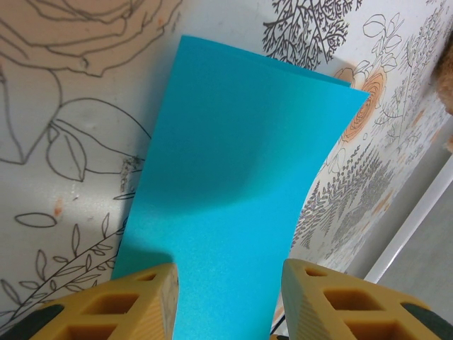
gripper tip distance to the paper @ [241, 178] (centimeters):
3.3
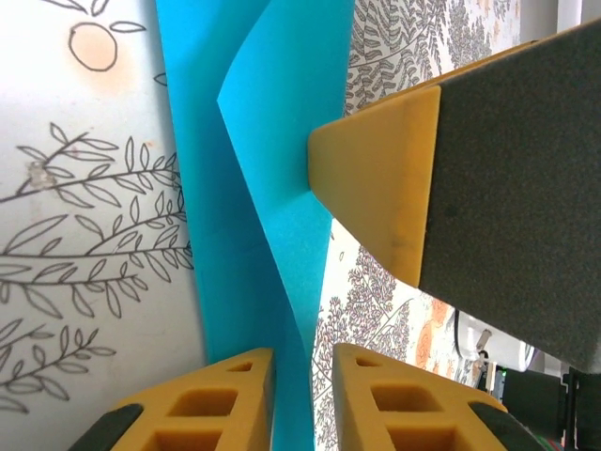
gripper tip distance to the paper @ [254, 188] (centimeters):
4.6
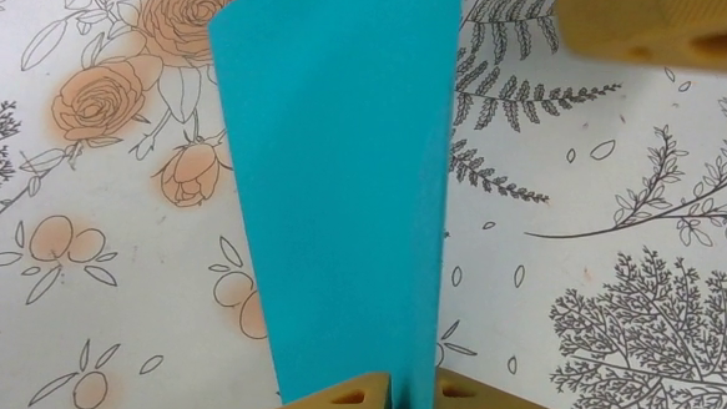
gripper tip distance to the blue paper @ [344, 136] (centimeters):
6.1
